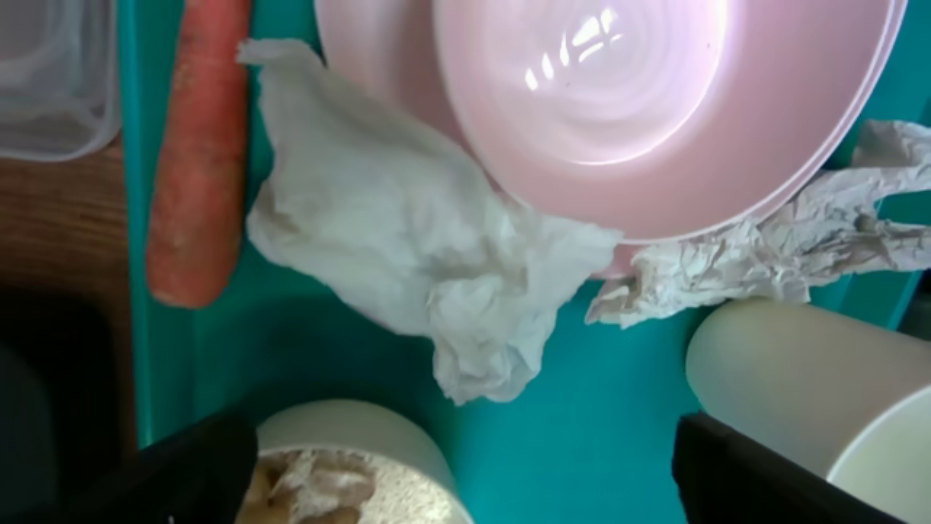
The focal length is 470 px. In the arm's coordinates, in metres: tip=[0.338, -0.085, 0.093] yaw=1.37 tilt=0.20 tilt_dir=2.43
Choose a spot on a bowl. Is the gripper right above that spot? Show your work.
Bowl: pixel (655, 114)
Spot straight below the gripper: (447, 323)
Offset right in the image ~ 0.078 m
Offset up in the image ~ 0.064 m
Image right, in the arm's axes = (cos(yaw), sin(yaw)) = (cos(1.37), sin(1.37)) = (0.199, 0.980)
Image up, in the arm's axes = (-sin(yaw), cos(yaw)) = (-0.980, 0.199)
Move = offset right * image right + offset up * image up = 0.078 * (0.199, 0.980) + 0.064 * (-0.980, 0.199) = (-0.047, 0.089) m
New position = tip + move = (0.338, -0.085) + (-0.047, 0.089) = (0.291, 0.004) m
Length of the move = sqrt((-0.047)**2 + 0.089**2) = 0.101 m
Lined up (within 0.02 m)? 0.101 >= 0.02, so no
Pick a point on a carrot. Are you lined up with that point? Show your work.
Carrot: pixel (195, 220)
Spot straight below the gripper: (447, 323)
Offset right in the image ~ -0.079 m
Offset up in the image ~ 0.030 m
Image right, in the arm's axes = (cos(yaw), sin(yaw)) = (cos(1.37), sin(1.37)) = (0.199, 0.980)
Image up, in the arm's axes = (-sin(yaw), cos(yaw)) = (-0.980, 0.199)
Move = offset right * image right + offset up * image up = -0.079 * (0.199, 0.980) + 0.030 * (-0.980, 0.199) = (-0.045, -0.071) m
New position = tip + move = (0.338, -0.085) + (-0.045, -0.071) = (0.293, -0.156) m
Length of the move = sqrt((-0.045)**2 + (-0.071)**2) = 0.084 m
Lined up (within 0.02 m)? 0.084 >= 0.02, so no
